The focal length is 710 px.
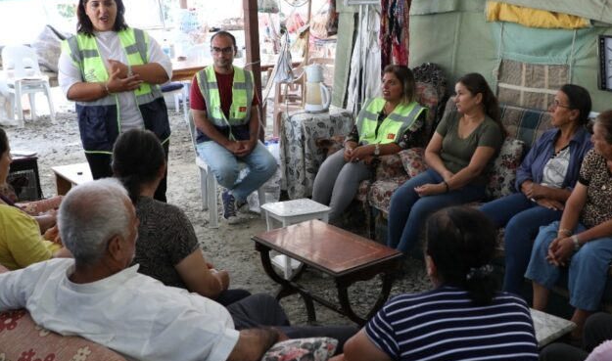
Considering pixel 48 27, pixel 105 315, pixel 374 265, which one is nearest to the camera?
pixel 105 315

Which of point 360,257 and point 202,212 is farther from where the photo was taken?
point 202,212

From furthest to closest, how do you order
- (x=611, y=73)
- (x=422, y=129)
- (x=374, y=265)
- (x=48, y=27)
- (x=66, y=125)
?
(x=48, y=27) > (x=66, y=125) > (x=422, y=129) > (x=611, y=73) > (x=374, y=265)

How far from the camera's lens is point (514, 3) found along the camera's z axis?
13.1ft

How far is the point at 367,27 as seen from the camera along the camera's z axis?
5.35 metres

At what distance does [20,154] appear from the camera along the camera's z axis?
4.91 metres

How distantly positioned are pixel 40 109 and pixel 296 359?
8295mm

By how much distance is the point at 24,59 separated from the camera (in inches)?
346

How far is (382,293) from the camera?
130 inches

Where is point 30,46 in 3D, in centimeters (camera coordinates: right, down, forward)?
(-375, -184, 1034)

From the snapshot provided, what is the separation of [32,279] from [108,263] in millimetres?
269

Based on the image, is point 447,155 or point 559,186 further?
point 447,155

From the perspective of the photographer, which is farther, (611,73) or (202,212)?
(202,212)

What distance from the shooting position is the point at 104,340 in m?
1.74

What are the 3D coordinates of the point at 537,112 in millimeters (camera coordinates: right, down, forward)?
(1337, -392, 4035)

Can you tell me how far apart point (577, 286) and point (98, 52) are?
9.14ft

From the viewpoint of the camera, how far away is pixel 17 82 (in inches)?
321

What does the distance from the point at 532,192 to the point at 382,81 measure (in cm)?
147

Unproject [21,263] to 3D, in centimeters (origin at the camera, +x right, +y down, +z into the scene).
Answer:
(-98, 29, 258)

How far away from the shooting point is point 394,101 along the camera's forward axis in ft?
14.7

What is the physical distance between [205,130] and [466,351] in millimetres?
3453

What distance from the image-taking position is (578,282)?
2.99 m

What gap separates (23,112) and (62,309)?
7566mm
